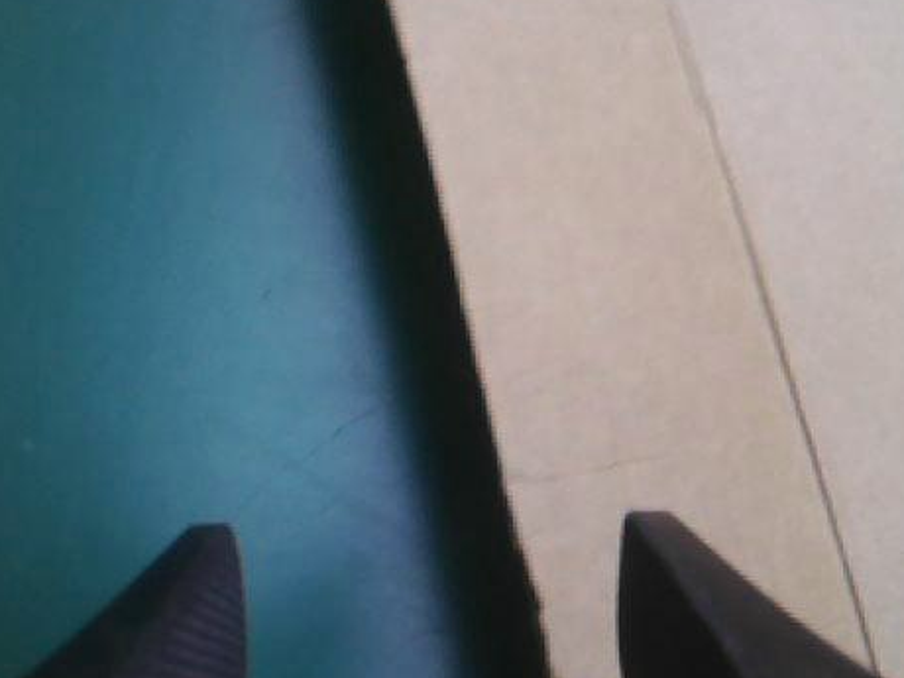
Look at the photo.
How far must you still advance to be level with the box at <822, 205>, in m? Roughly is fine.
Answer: 0.15 metres
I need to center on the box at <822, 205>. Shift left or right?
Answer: Right
